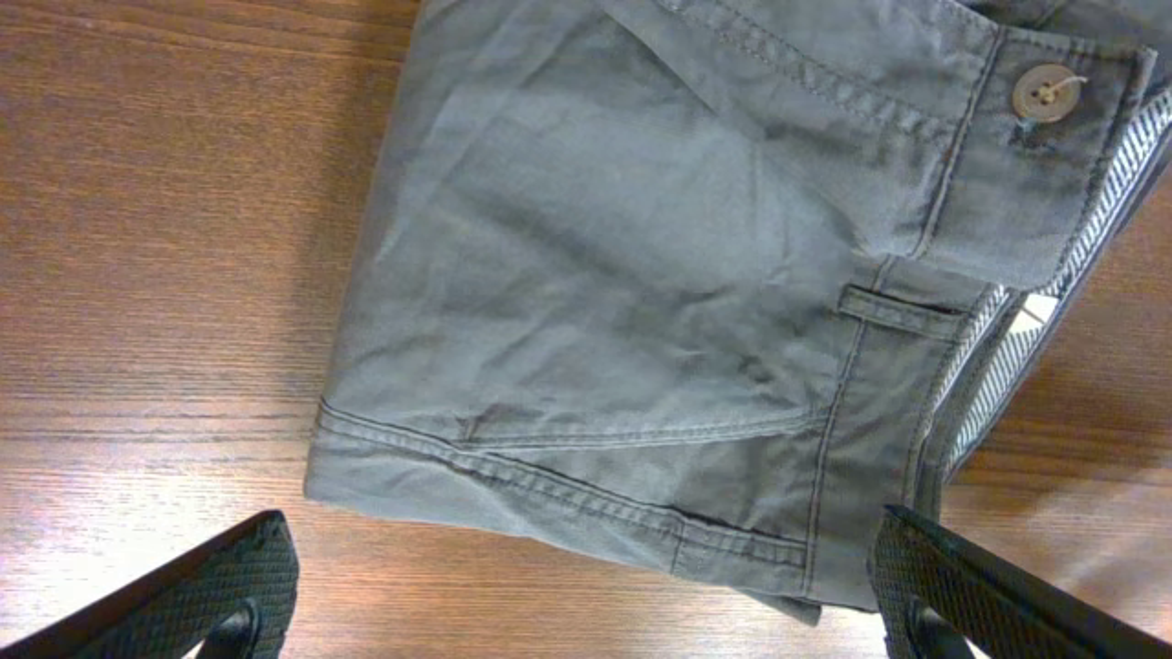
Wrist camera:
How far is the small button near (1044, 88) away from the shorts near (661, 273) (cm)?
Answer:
12.4 centimeters
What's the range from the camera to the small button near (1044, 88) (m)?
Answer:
0.163 meters
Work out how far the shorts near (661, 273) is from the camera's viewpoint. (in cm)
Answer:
22.3 centimeters
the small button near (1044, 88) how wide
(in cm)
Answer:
1.6 centimeters
